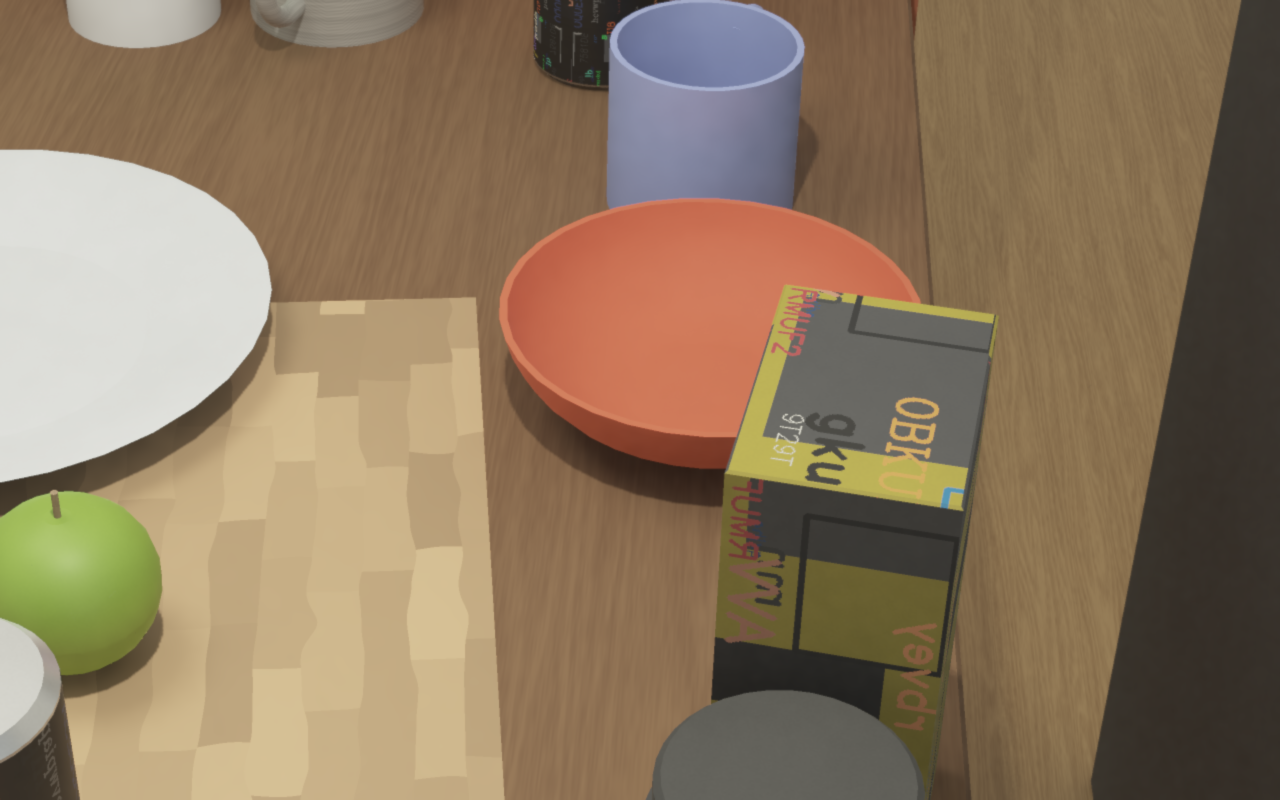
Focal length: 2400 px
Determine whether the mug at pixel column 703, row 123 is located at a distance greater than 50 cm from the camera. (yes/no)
Yes

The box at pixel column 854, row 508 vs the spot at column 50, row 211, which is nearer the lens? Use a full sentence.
Of the two, the box at pixel column 854, row 508 and the spot at column 50, row 211, the one nearest the camera is the box at pixel column 854, row 508.

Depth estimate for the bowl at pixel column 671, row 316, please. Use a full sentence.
The picture puts the bowl at pixel column 671, row 316 at a depth of 99.3 cm.

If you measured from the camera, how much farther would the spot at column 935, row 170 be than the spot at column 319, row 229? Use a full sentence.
The depth gap between the spot at column 319, row 229 and the farther spot at column 935, row 170 is 132.7 cm.

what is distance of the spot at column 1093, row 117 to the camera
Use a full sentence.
The distance from the camera to the spot at column 1093, row 117 comes out to 247.6 cm.

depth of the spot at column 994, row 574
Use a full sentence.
The range from the camera to the spot at column 994, row 574 is 188.3 cm.

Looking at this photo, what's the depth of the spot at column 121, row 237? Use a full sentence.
The picture puts the spot at column 121, row 237 at a depth of 102.7 cm.

